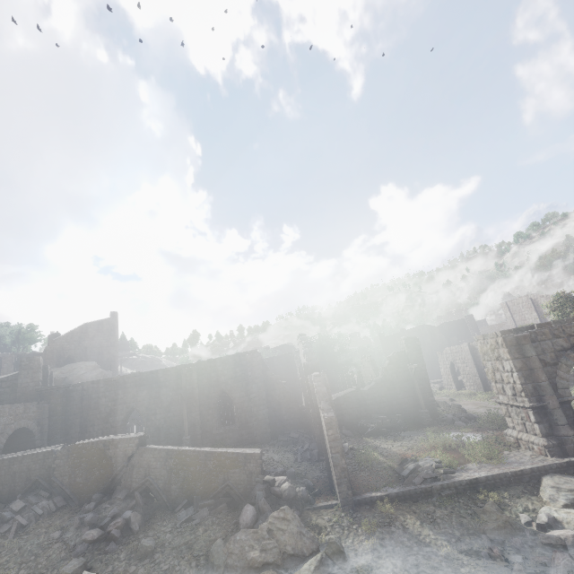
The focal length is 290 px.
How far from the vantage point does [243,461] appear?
1415cm

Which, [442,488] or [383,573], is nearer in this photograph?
[383,573]

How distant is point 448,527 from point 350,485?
385 centimetres

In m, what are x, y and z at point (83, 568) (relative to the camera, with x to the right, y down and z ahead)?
(-7.55, 10.45, 10.66)

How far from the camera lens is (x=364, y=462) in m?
15.5

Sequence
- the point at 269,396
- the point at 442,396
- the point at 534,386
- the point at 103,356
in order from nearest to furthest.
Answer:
the point at 534,386 → the point at 269,396 → the point at 442,396 → the point at 103,356

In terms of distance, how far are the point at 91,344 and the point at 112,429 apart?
3737 cm

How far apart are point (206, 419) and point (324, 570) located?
53.6ft

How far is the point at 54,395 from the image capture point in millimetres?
23000

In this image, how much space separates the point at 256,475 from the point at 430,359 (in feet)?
196

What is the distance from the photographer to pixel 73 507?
14.0m

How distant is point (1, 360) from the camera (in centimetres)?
4906

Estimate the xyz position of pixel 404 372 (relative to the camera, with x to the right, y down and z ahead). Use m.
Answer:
(10.28, 7.53, 25.22)

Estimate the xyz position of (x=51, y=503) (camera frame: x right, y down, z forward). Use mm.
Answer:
(-11318, 10412, 13797)

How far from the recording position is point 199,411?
77.9 feet

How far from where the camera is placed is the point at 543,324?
50.7 feet

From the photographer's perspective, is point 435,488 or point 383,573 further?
point 435,488

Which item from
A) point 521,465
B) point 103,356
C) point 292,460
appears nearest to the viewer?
point 521,465

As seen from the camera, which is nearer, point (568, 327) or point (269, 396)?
point (568, 327)

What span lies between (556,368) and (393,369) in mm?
11854

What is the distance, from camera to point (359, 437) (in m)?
21.3

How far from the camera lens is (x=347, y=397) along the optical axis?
80.4ft

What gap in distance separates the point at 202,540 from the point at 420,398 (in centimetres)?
1803
